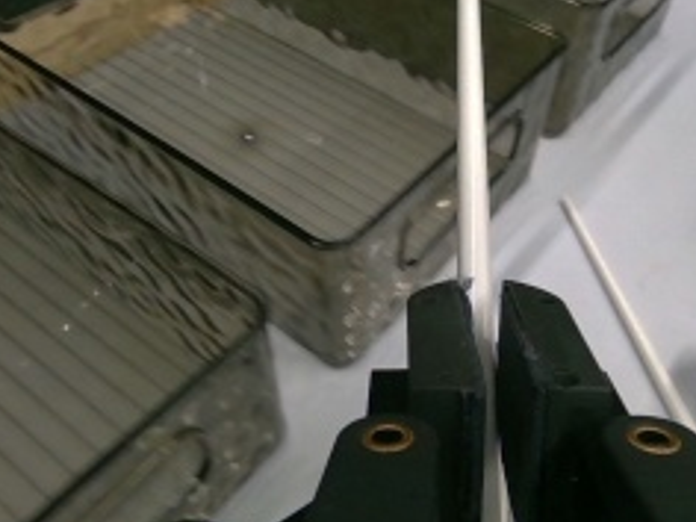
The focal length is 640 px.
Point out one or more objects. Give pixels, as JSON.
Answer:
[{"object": "white chopstick", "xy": [473, 134]}]

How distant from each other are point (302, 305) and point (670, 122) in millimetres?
245

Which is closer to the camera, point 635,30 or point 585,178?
point 585,178

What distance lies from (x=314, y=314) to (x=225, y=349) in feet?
0.20

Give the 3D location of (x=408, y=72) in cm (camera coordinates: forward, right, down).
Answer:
(35.3, 3.4, -10.2)

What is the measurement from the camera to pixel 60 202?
0.25 metres

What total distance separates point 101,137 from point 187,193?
46mm

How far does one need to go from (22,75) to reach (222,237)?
0.10 metres

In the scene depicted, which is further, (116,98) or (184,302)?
(116,98)

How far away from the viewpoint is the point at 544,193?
0.31m

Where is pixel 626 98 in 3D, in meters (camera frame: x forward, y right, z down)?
(0.359, 0.161, -0.094)

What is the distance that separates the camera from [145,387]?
25.5 cm

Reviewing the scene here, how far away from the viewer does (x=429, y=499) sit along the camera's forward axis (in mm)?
59

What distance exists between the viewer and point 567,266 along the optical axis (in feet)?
0.94

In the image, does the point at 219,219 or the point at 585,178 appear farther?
the point at 585,178

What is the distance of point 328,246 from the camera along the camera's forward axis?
0.650 ft

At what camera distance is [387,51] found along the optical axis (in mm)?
354

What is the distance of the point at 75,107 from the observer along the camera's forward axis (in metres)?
0.25
